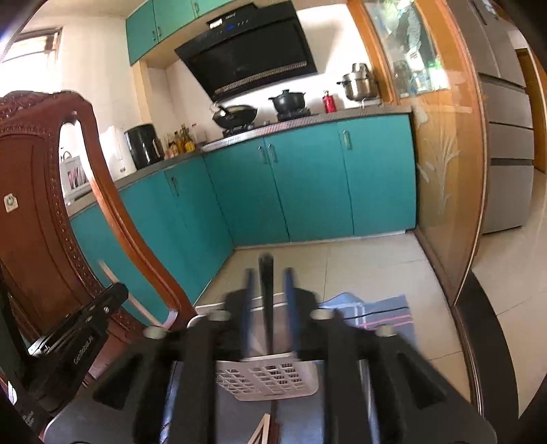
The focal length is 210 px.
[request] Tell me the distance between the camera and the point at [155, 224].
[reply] 35.2 inches
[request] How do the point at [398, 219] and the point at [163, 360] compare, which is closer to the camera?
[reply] the point at [163, 360]
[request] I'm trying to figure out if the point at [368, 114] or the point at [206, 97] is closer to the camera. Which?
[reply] the point at [368, 114]
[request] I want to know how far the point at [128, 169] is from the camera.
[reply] 31.4 inches
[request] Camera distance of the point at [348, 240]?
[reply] 53.2 inches
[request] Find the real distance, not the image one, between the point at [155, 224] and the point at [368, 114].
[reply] 48.7 inches
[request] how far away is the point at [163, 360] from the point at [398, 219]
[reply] 56.1 inches
